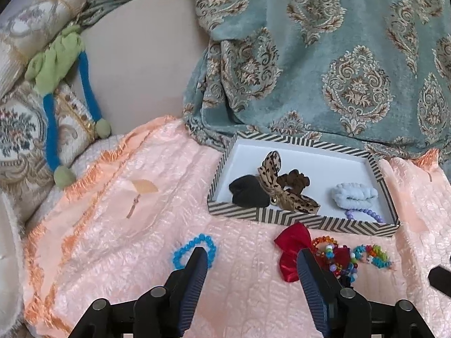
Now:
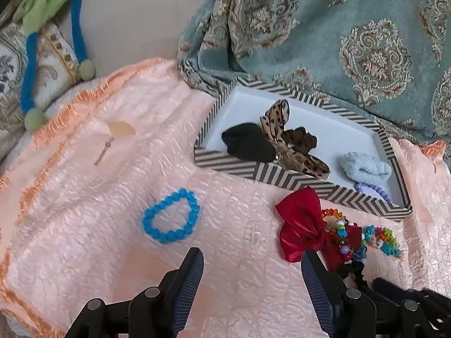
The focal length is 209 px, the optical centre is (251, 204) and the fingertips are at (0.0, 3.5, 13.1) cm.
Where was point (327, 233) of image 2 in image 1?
[318, 256]
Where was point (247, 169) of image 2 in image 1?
[250, 214]
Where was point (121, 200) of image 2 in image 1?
[155, 245]
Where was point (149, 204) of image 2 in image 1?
[177, 248]
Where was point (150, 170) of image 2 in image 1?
[175, 221]
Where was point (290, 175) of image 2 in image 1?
[284, 214]
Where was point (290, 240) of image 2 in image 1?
[288, 265]
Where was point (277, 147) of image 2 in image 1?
[273, 192]
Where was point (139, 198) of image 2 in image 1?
[169, 243]
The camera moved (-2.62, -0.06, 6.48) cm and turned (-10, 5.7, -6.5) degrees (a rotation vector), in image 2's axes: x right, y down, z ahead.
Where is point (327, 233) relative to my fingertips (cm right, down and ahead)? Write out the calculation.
In image 1: (318, 256)
Lens distortion: small
With the camera's turn undone = (318, 256) rotated by (10, -5.7, 6.5) degrees = (290, 223)
Shift in x = 290 − 327 = -37 px
Pixels from centre = 290 − 251 = 39 px
Depth = (focal length × move right − pixels from centre × move ahead) / shift = (209 × (-2.62) − 39 × 6.48) / (-37) = (-547.58 − 252.72) / (-37) = -800.3 / (-37) = 21.6 cm
Right of the camera ≈ 8.3 cm
Down from the camera ≈ 3.2 cm
From the fingertips = (right, down, depth) − fingertips = (8.3, 3.2, 21.6) − (0.0, 3.5, 13.1) = (8.3, -0.3, 8.5) cm
Between the fingers? no
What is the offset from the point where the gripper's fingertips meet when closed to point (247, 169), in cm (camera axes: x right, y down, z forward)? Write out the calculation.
In image 1: (250, 214)
Lens distortion: small
With the camera's turn undone = (250, 214) rotated by (10, -5.7, 6.5) degrees = (230, 176)
Shift in x = 230 − 247 = -17 px
Pixels from centre = 230 − 251 = -21 px
Depth = (focal length × move right − pixels from centre × move ahead) / shift = (209 × (-2.62) − (-21) × 6.48) / (-17) = (-547.58 − (-136.08)) / (-17) = -411.5 / (-17) = 24.2 cm
Right of the camera = (x − centre x) × depth / focal length = (247 − 251) × 24.2 / 209 = -0.5 cm
Down from the camera = (y − centre y) × depth / focal length = (169 − 204) × 24.2 / 209 = -4.1 cm
From the fingertips = (right, down, depth) − fingertips = (-0.5, -4.1, 24.2) − (0.0, 3.5, 13.1) = (-0.5, -7.6, 11.1) cm
Between the fingers? no
